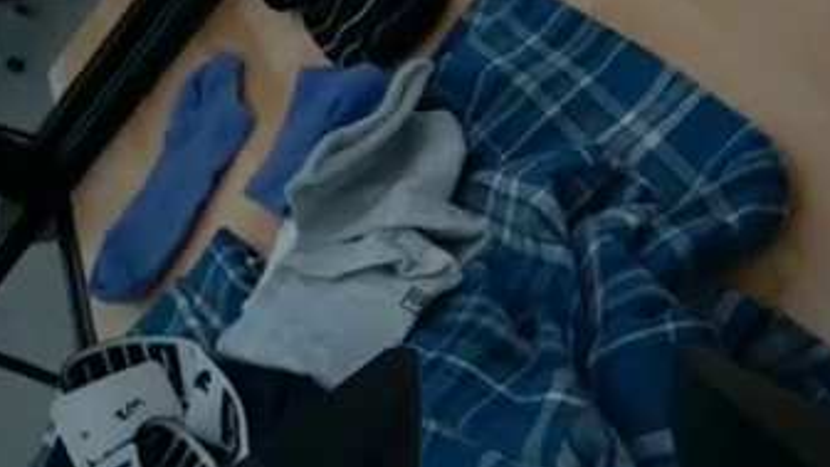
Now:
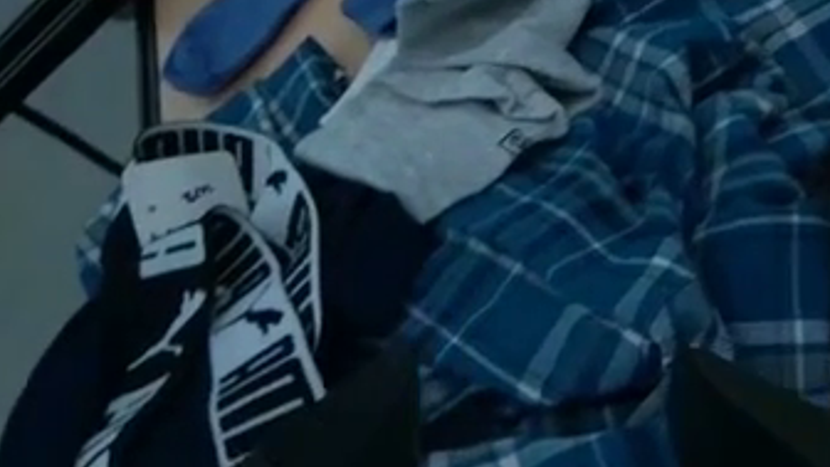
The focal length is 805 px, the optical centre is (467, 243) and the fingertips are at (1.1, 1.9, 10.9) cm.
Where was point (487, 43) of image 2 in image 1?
[376, 210]
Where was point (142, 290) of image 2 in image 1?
out of view
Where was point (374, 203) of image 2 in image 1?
[294, 389]
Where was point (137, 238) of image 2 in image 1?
out of view
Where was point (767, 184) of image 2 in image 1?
[640, 298]
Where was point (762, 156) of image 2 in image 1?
[631, 273]
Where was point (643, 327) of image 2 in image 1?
[550, 463]
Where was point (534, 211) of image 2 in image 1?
[439, 366]
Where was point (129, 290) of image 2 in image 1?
out of view
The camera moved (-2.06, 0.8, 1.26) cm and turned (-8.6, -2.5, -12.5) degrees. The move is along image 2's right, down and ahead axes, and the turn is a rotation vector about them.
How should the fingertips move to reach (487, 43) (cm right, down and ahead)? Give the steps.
Same point in image 1: (376, 210)
Lens distortion: small
Without the rotation = (376, 210) rotated by (8.6, 2.5, 12.5) degrees = (433, 73)
Shift in x = 433 - 487 = -54 px
Pixels from centre = 433 - 467 = -34 px
Depth = (focal length · move right - pixels from centre · move ahead) / shift = (805 · (-2.06) - (-34) · 1.26) / (-54) = (-1658.3 - (-42.84)) / (-54) = -1615.46 / (-54) = 29.9 cm
Right of the camera = (x - centre x) · depth / focal length = (487 - 467) · 29.9 / 805 = 0.7 cm
Down from the camera = (y - centre y) · depth / focal length = (43 - 243) · 29.9 / 805 = -7.4 cm
From the fingertips = (right, down, depth) - fingertips = (0.7, -7.4, 29.9) - (1.1, 1.9, 10.9) = (-0.4, -9.3, 19.0) cm
Between the fingers? no
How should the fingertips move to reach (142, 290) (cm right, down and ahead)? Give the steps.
Same point in image 1: out of view, so can't triangulate
Estimated depth ≈ 27.7 cm
Right of the camera = (x - centre x) · depth / focal length = (142 - 467) · 27.7 / 805 = -11.2 cm
Down from the camera = (y - centre y) · depth / focal length = (290 - 243) · 27.7 / 805 = 1.6 cm
From the fingertips = (right, down, depth) - fingertips = (-11.2, 1.6, 27.7) - (1.1, 1.9, 10.9) = (-12.3, -0.3, 16.8) cm
Between the fingers? no
